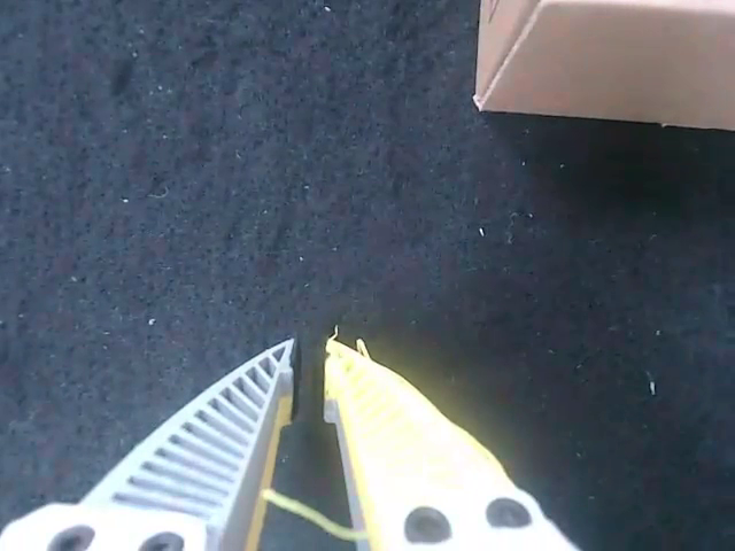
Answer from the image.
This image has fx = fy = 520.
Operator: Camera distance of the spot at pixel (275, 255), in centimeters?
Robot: Approx. 14.9 centimeters
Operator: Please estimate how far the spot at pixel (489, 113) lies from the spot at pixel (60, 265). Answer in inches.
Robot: Approx. 5.5 inches
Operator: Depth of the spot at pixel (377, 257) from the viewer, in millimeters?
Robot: Approx. 147 millimeters
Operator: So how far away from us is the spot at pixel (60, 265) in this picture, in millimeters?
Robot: Approx. 163 millimeters
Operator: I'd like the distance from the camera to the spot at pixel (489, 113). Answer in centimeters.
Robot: Approx. 15.6 centimeters
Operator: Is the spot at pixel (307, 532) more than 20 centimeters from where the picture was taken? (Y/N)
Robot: N
